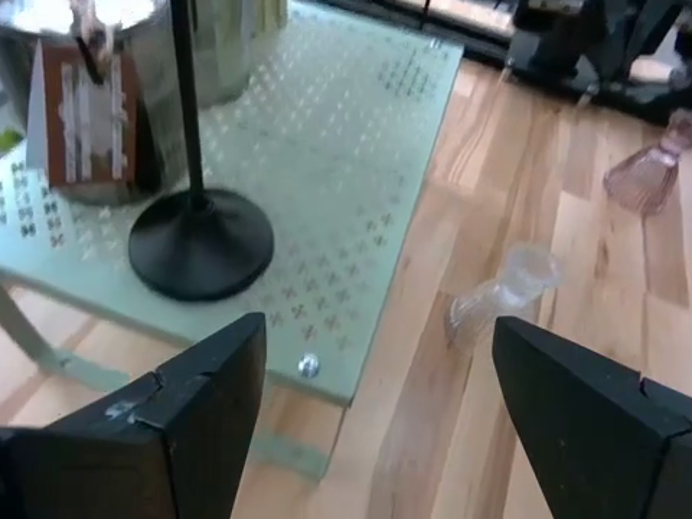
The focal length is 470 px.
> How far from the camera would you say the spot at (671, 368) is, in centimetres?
Approximately 40cm.
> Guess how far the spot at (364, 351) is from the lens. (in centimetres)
Approximately 22cm.
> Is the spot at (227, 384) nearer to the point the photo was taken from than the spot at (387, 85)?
Yes.
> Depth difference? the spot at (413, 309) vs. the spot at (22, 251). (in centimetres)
Approximately 19cm.
